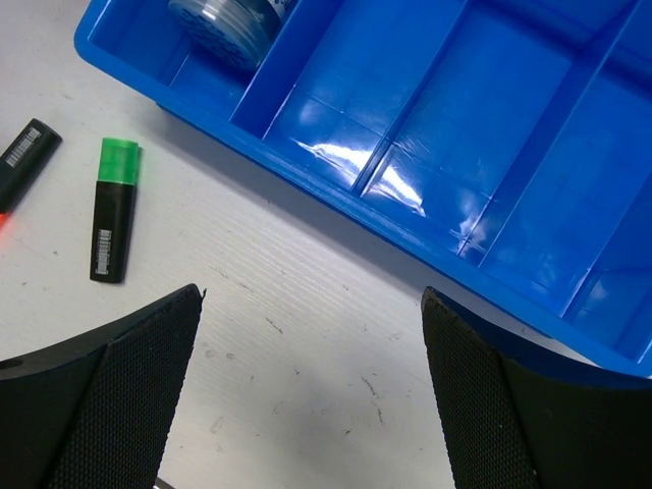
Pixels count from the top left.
[request] What's the depth to the spot at (465, 302)?
[reply] 27.7 centimeters
[request] I'd like the distance from the camera to the spot at (198, 398).
[reply] 29.2 centimeters
[request] In the actual world, the spot at (37, 16) is how far from the spot at (397, 371)?
[reply] 38.3 centimeters
[request] I wonder if the spot at (397, 371) is further away from the camera than the spot at (503, 456). True or false?
[reply] true
[request] Can you tell if the spot at (147, 232) is closer to the camera than the spot at (202, 15)? True or false?
[reply] false
[request] The spot at (37, 16) is how far from the camera?
[reply] 30.6 centimeters
[request] What is the distance between the spot at (503, 456) and the spot at (198, 398), measured point to point?
[reply] 25.8 centimeters
